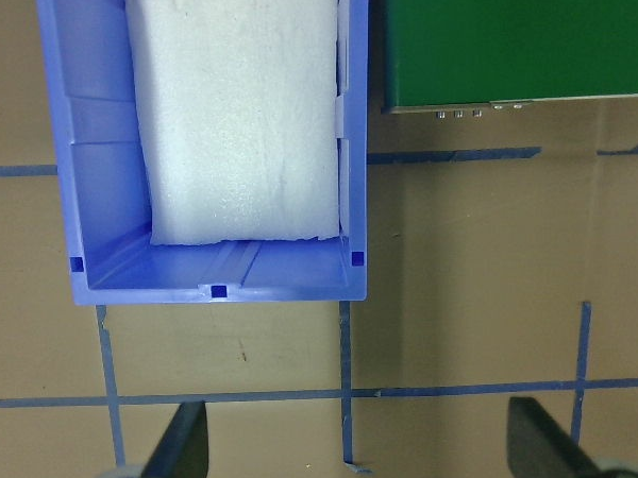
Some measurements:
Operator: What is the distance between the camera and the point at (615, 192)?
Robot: 46.8 centimetres.
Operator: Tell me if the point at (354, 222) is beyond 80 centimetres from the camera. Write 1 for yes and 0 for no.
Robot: 0
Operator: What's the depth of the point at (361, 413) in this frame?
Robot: About 51.7 centimetres from the camera.
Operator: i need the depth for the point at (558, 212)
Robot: Roughly 47.2 centimetres.
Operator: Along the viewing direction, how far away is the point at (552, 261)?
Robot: Around 48.3 centimetres.
